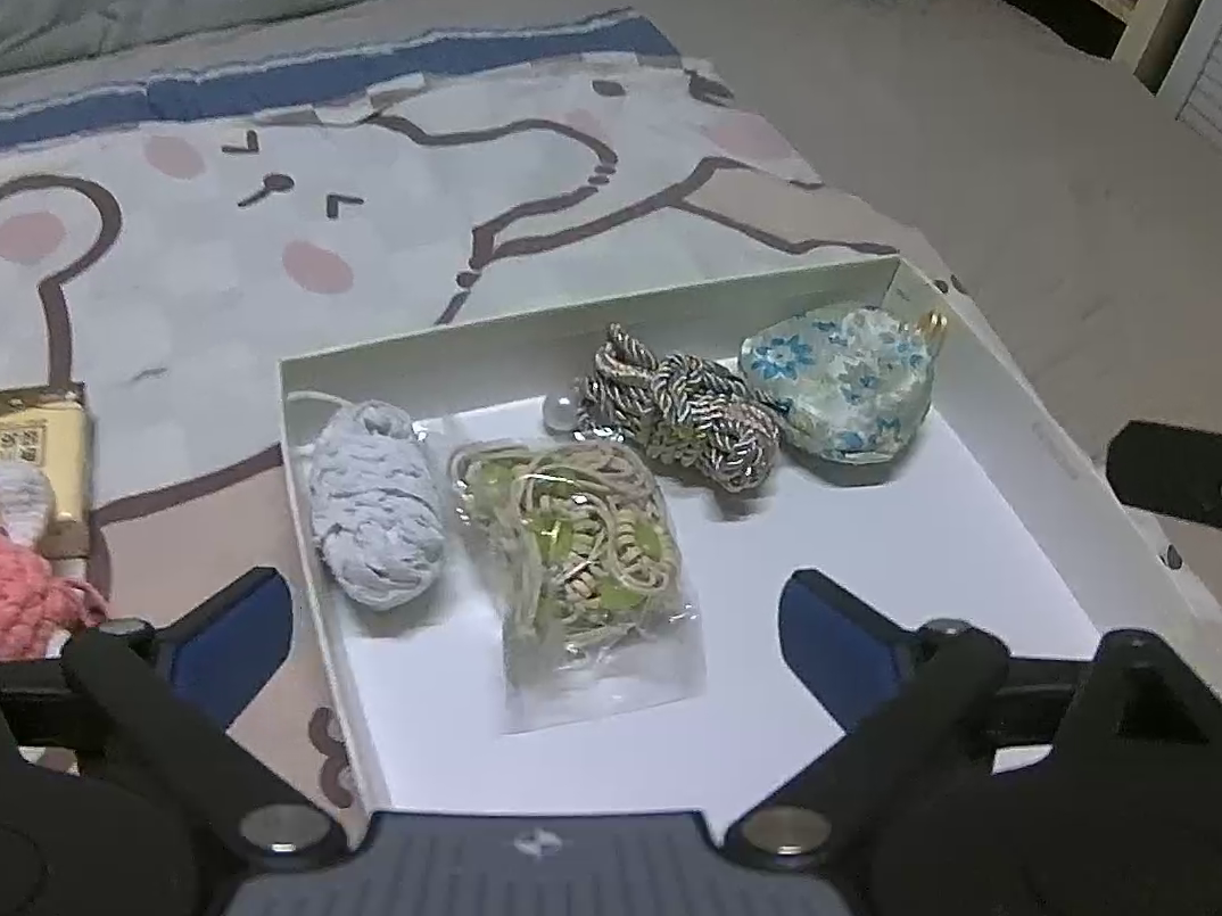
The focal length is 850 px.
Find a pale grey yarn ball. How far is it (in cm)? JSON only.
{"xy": [373, 503], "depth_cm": 28.6}
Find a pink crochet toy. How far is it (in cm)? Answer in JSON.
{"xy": [7, 599], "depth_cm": 23.0}
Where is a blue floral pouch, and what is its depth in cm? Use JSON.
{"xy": [839, 382], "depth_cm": 35.9}
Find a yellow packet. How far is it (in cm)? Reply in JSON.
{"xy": [30, 446], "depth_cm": 29.3}
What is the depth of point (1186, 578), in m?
0.325
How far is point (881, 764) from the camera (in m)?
0.068
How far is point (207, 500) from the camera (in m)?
0.322
